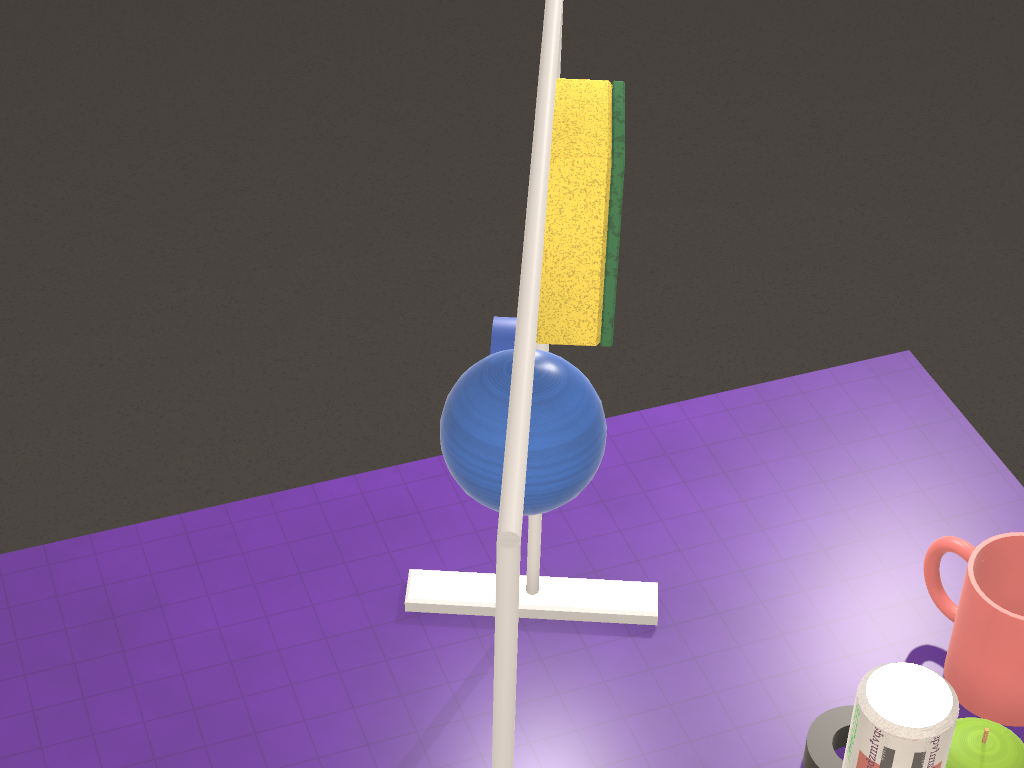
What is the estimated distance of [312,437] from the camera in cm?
250.2

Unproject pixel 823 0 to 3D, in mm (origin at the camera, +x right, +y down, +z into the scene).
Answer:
(545, -671, 3432)

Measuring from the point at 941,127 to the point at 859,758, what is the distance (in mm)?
2222

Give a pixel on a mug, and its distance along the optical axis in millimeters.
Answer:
(984,625), 1149 millimeters

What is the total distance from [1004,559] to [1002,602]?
3.8cm

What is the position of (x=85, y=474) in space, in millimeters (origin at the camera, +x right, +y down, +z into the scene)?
(-530, 112, 2439)

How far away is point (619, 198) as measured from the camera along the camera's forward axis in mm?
893

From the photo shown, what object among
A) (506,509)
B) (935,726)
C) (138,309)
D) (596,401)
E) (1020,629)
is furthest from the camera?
(138,309)

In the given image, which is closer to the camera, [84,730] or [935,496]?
[84,730]

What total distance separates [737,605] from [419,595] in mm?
204

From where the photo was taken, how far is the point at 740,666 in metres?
1.217

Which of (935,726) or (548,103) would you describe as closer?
(548,103)

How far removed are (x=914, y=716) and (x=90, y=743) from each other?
1.578 feet

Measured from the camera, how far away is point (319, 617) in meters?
1.242

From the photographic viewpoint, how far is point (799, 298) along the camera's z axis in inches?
108.41

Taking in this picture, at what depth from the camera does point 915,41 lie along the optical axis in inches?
130.97

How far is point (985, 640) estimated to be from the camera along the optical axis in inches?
45.43

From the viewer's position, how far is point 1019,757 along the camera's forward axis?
1090 millimetres
